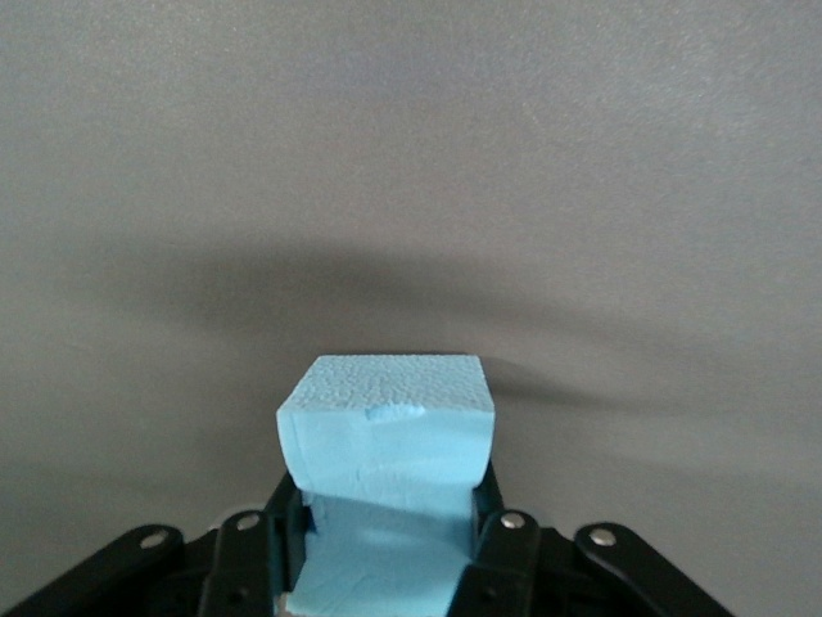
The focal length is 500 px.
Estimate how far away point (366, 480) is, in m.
0.133
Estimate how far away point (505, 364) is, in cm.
19.5
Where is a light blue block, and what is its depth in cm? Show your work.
Pixel: (387, 436)
Opposite edges: (298, 486), (474, 486)
Span in pixels = 474 - 298 = 176 px
Actual span: about 4.7 cm
Distance = focal length * actual span / span in pixels = 500 * 4.7 / 176 = 13.4 cm
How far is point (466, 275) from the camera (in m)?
0.188
